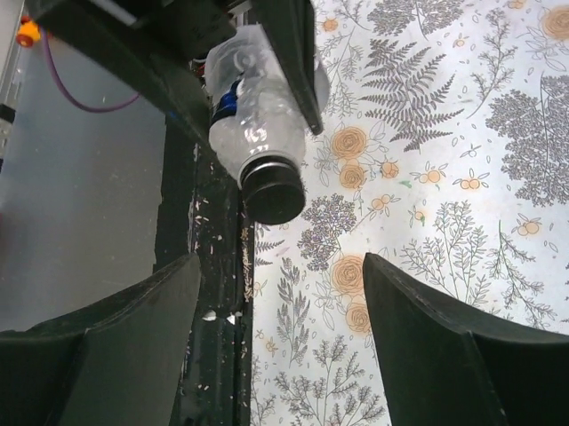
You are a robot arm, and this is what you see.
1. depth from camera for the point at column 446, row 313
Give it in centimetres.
About 8.4 centimetres.
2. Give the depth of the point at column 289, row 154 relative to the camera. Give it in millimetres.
About 176 millimetres from the camera.
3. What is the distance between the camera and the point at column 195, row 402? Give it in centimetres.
Looks like 37.4 centimetres.
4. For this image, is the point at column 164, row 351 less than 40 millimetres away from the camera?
no
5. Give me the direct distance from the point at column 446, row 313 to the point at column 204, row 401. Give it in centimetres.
I get 35.9 centimetres.
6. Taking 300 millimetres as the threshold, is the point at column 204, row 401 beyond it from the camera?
yes
